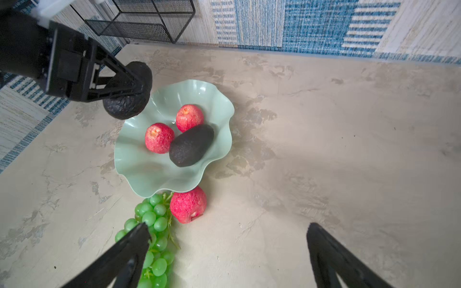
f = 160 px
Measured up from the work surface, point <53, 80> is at 20.7cm.
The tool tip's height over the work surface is 17.5cm.
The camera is 28.0cm above the work surface.
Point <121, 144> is 6.1cm above the work surface.
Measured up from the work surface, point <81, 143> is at 0.0cm.
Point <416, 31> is 3.6cm above the work surface.
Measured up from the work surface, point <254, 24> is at 4.5cm.
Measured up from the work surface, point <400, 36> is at 2.5cm.
